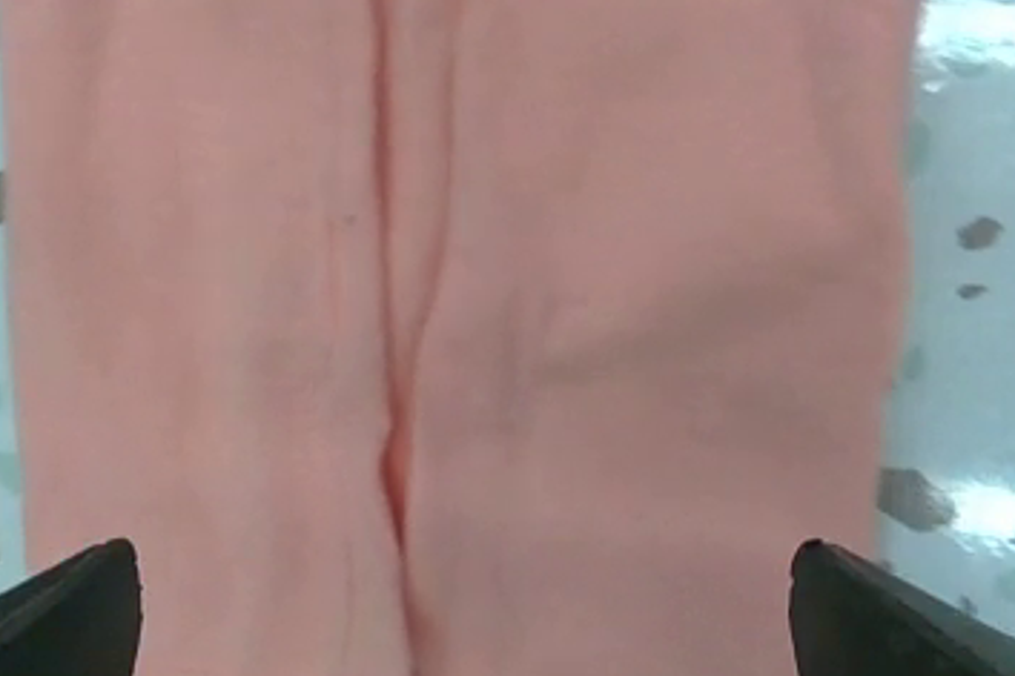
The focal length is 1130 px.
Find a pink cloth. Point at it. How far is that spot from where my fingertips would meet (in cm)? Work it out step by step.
Where the fingertips would meet: at (462, 574), depth: about 14.9 cm
Pink cloth: at (460, 70), depth: about 26.3 cm
Forward = object depth - fingertip depth = 26.3 - 14.9 = 11.4 cm
Right of the fingertips: about -0.2 cm
Down from the fingertips: about -10.4 cm
Distance = sqrt(forward^2 + right^2 + down^2) = sqrt(11.4^2 + (-0.2)^2 + (-10.4)^2) = 15.4 cm
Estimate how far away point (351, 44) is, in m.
0.268
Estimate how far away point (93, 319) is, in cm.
30.2
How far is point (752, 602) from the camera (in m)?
0.268
